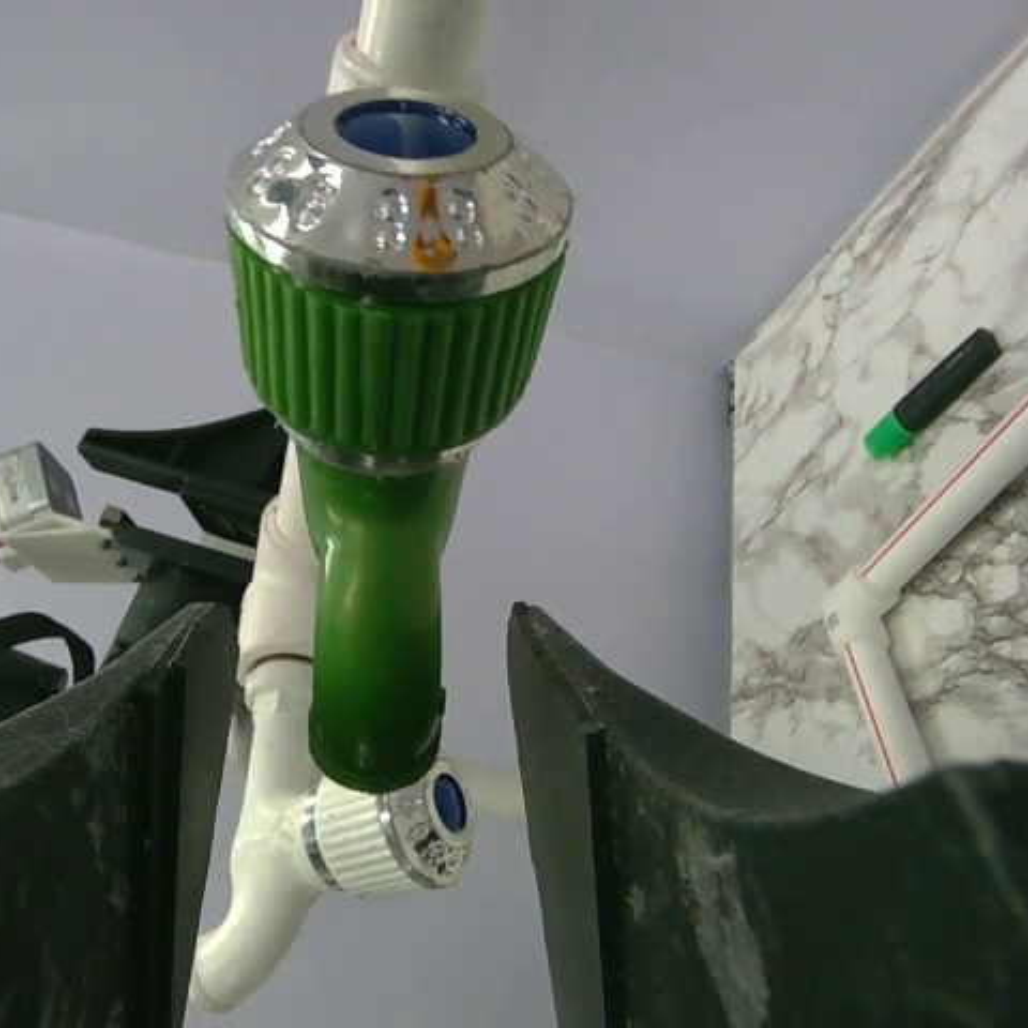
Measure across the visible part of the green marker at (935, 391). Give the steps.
Physical size ≈ 10.4 cm
Edge pixels: (870, 454), (994, 336)
Size in the image = √((994 − 870)² + (454 − 336)²) = 171 px
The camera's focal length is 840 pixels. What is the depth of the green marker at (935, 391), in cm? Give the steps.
Distance from the camera = focal length × physical size / size in the image = 840 × 10.4 / 171 = 51.1 cm
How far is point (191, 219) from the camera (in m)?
0.83
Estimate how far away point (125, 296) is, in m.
0.84
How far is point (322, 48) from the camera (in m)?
0.64
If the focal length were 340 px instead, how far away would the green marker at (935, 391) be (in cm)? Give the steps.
Distance from the camera = focal length × physical size / size in the image = 340 × 10.4 / 171 = 20.7 cm
